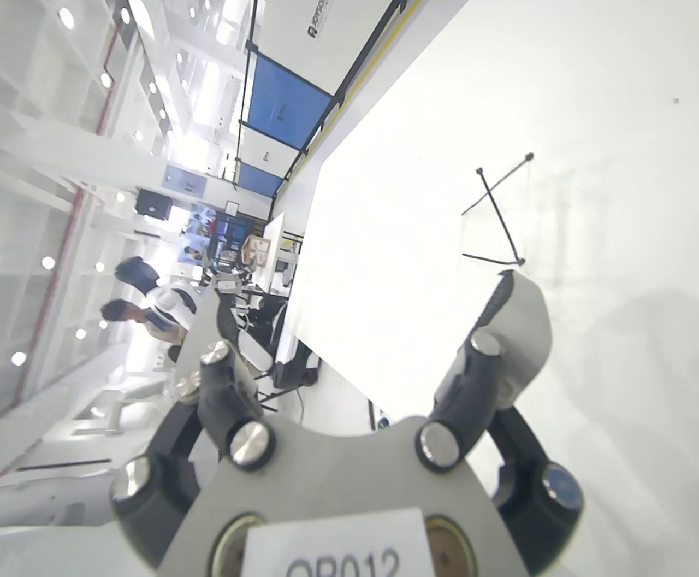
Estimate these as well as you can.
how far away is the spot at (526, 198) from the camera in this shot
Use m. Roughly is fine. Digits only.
0.22

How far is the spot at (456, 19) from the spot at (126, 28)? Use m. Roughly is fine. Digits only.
6.10

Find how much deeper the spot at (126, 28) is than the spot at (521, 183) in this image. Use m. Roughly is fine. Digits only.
3.51

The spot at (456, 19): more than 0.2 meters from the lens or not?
Yep.

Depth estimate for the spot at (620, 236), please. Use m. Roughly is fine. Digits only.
0.16

